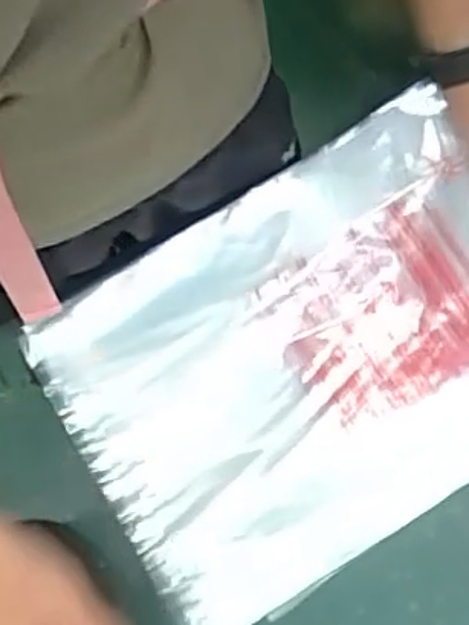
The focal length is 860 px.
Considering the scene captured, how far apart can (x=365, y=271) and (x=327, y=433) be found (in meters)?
0.14

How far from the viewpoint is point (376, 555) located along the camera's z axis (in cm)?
66.0

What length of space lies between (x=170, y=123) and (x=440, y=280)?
0.28 metres

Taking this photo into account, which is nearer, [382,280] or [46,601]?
[46,601]

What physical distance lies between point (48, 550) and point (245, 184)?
1.269 ft

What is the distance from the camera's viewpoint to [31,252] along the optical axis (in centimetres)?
60.5

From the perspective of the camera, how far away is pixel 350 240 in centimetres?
73.1

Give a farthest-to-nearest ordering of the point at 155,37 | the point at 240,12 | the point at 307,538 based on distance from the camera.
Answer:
the point at 307,538, the point at 240,12, the point at 155,37

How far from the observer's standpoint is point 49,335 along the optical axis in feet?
2.44

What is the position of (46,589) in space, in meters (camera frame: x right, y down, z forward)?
(-0.100, 0.148, 0.457)

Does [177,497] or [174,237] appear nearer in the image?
[177,497]

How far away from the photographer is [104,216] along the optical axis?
62.1 cm

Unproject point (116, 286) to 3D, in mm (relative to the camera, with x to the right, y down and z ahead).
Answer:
(-99, -21, 753)

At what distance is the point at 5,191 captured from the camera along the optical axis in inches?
21.04

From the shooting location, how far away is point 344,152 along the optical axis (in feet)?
2.48

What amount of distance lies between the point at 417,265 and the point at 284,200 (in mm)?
126

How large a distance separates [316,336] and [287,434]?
0.280 ft

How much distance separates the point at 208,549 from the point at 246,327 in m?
0.18

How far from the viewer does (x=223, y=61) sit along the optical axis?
1.872 feet

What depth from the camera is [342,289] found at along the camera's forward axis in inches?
28.38

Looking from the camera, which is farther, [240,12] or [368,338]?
[368,338]

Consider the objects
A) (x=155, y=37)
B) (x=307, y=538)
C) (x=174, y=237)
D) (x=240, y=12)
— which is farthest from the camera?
(x=174, y=237)

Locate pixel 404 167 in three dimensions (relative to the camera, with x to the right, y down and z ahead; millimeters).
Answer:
(146, -124, 743)
